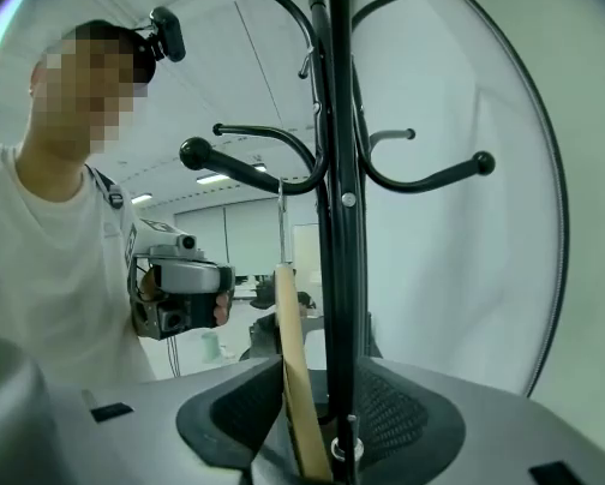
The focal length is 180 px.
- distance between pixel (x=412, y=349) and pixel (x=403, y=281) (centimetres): 23
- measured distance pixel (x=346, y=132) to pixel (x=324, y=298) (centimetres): 15
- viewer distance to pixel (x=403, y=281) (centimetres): 56
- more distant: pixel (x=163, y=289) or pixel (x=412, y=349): pixel (x=412, y=349)
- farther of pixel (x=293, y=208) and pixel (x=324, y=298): pixel (x=293, y=208)
